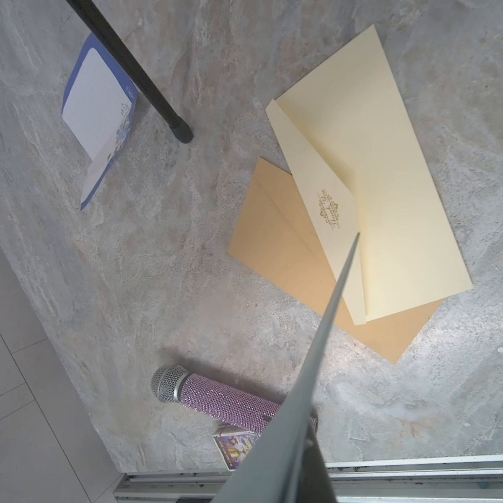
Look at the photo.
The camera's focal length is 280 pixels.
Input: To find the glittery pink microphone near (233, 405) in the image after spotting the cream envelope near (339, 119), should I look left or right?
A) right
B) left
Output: B
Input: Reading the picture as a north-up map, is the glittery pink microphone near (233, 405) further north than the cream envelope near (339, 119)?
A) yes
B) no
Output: B
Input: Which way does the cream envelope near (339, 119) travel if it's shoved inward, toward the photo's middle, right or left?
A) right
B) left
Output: B
